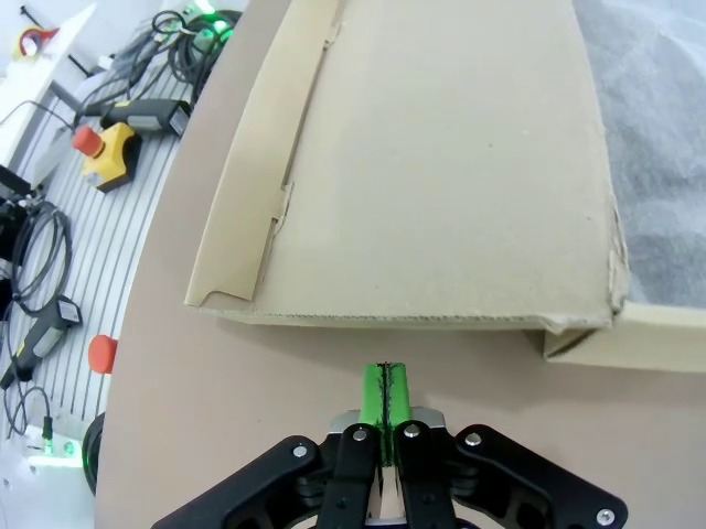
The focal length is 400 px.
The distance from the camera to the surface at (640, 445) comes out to 6.4 inches.
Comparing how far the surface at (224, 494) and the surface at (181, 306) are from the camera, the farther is the surface at (181, 306).
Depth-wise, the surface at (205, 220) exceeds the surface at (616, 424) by 4.9 inches.
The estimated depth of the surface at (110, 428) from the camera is 10.5 inches.
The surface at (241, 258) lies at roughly 9.9 inches from the camera.
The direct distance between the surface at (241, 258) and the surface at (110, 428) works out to 7.3 inches.
